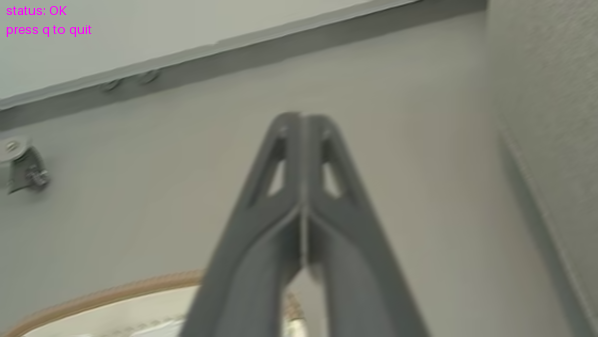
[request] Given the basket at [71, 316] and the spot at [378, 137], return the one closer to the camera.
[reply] The basket at [71, 316], by the look of it.
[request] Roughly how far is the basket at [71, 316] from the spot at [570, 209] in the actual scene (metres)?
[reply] 0.404 meters or so.
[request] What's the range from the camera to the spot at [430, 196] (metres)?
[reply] About 0.608 meters.
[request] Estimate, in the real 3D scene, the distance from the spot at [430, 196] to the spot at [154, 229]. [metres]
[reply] 0.346 meters
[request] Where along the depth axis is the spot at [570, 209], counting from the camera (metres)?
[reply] Looks like 0.360 meters.
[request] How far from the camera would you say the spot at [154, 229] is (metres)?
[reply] It's 0.686 meters away.
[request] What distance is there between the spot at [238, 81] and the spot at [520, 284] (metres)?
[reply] About 0.491 meters, straight-line.
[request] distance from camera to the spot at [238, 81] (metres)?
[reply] Close to 0.819 meters.
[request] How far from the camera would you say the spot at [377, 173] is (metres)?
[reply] Close to 0.644 meters.
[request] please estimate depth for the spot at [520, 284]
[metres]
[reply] Looks like 0.526 meters.
